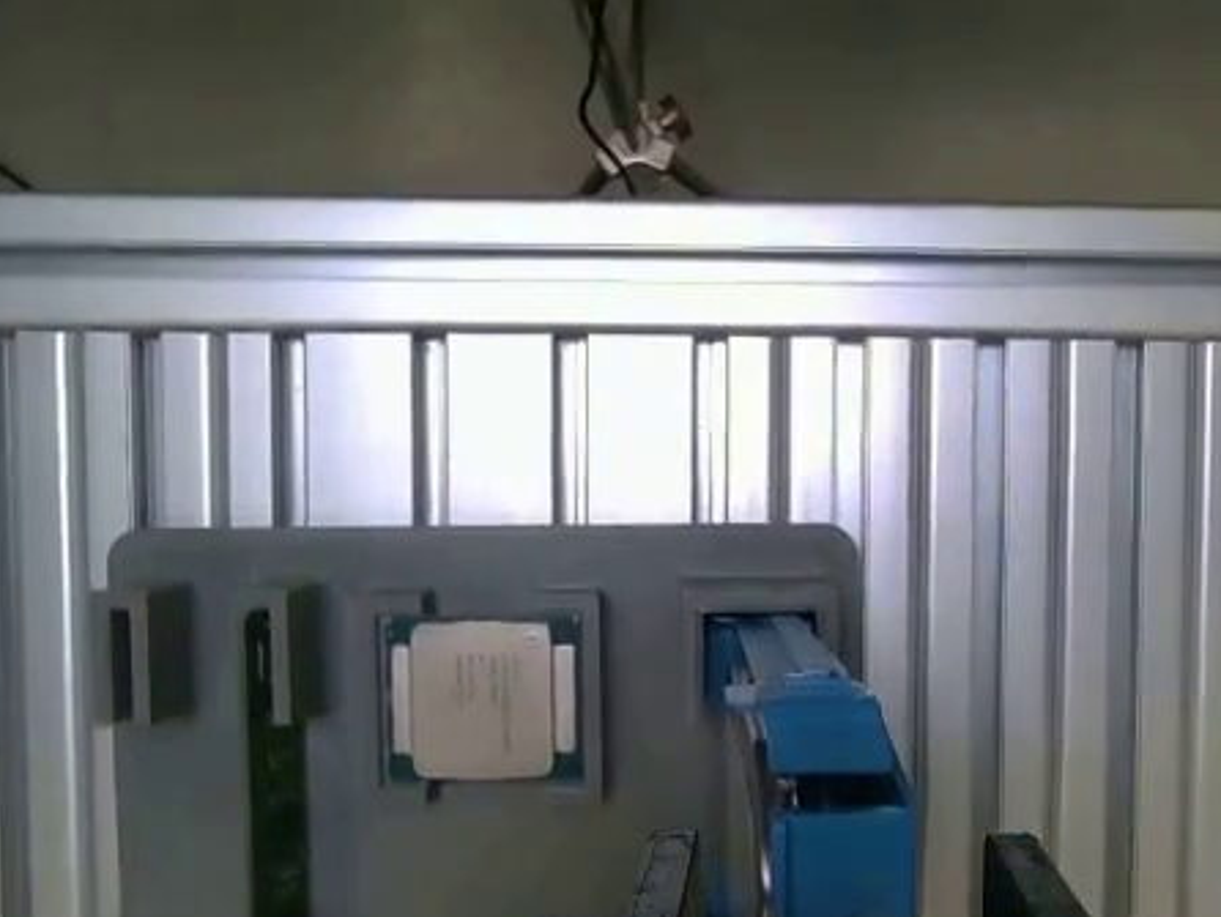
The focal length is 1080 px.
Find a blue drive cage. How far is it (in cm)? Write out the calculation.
Pixel: (833, 792)
Endpoints: (762, 813), (906, 781)
Apparent span = √((906 − 762)² + (813 − 781)²) = 148 px
Physical span ≈ 2.1 cm
Distance from the camera = focal length × physical span ÷ apparent span = 1080 × 2.1 ÷ 148 = 15.3 cm
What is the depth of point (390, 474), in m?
0.301
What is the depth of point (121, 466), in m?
0.297
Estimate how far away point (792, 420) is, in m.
0.305
